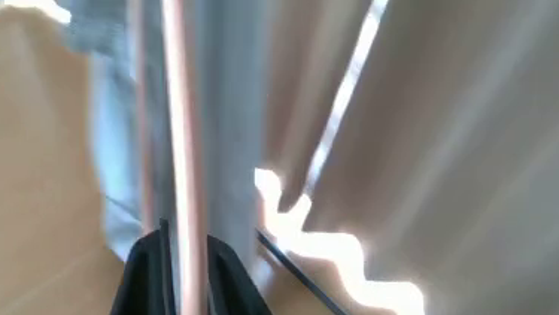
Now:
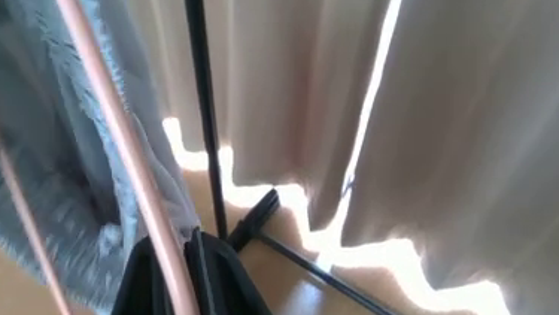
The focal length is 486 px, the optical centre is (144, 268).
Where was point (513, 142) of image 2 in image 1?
[447, 149]
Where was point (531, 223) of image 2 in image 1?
[451, 228]
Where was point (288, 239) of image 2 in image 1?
[254, 216]
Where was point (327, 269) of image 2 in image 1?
[283, 250]
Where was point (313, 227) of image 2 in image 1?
[280, 210]
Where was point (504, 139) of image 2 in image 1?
[441, 146]
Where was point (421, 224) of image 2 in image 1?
[367, 222]
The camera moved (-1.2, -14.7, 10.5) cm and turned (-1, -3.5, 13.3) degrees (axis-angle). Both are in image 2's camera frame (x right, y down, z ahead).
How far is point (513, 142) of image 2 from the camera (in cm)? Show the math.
Match in image 1: (447, 149)
Lens distortion: too large to triangulate
Depth by eye ≈ 61.6 cm
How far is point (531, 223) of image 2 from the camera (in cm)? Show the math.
Match in image 1: (451, 228)
Lens distortion: too large to triangulate
Depth by eye ≈ 70.8 cm
